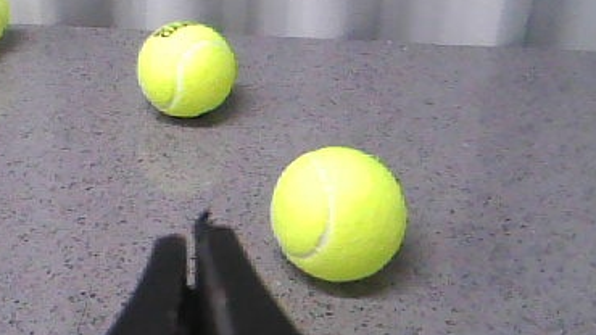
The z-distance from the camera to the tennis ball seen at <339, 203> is 37.5 cm.
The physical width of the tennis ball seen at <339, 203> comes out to 6.6 cm.
